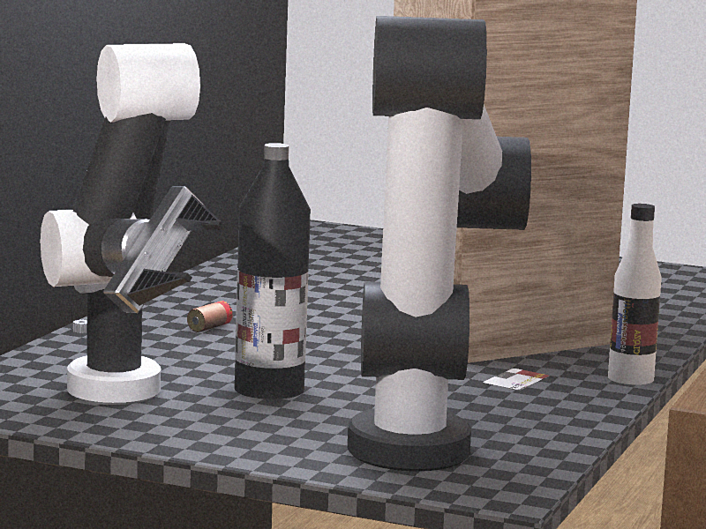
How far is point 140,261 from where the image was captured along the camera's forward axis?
2.30 meters

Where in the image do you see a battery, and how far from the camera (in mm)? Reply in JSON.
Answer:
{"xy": [209, 316], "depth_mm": 2865}

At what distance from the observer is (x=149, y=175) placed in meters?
2.44

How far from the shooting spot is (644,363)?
8.846 ft

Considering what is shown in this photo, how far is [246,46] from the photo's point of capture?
3.44 meters

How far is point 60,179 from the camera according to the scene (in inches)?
114.11

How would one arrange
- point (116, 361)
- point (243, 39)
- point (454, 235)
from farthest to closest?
point (243, 39) > point (116, 361) > point (454, 235)

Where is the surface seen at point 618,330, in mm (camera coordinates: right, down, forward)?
(343, 85, 2695)

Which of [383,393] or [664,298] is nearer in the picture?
[383,393]

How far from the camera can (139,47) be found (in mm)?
2367

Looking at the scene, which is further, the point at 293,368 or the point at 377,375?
the point at 293,368

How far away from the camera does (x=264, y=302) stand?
100.30 inches

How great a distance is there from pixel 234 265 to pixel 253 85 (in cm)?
37.2

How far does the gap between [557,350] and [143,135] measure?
0.75 meters

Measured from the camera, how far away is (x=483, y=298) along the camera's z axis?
9.060 ft

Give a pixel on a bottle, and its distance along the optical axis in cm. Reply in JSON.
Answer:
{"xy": [635, 304], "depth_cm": 267.6}

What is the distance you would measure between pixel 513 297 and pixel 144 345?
0.50 m

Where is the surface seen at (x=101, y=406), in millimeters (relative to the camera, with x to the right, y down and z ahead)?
(-304, 171, 2521)

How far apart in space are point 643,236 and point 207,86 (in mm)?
917
